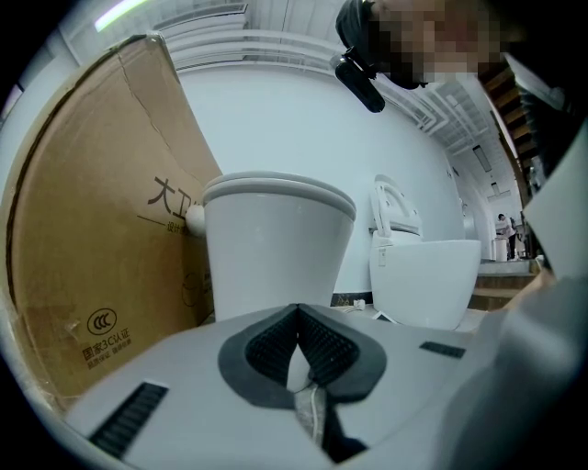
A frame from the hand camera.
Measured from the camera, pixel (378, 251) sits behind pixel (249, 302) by 21.7 in.
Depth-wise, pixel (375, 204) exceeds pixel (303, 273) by 24.7 in.
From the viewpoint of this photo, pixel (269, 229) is 7.3 in away.
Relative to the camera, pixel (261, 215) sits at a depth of 7.2 in.
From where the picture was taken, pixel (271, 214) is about 7.2 in away.
